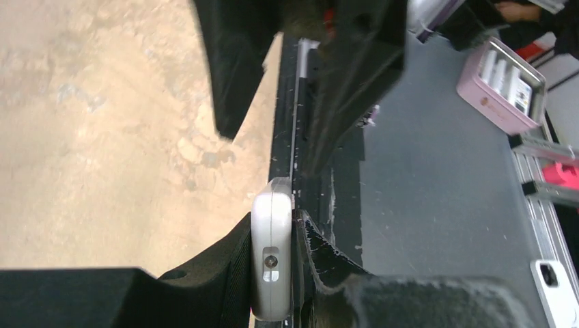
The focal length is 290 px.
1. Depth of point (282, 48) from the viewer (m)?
0.546 m
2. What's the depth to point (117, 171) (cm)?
36.4 cm
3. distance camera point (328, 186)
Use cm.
45.6 cm
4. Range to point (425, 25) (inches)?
27.1 in
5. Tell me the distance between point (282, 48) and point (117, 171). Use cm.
35.2 cm
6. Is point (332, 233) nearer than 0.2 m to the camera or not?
no
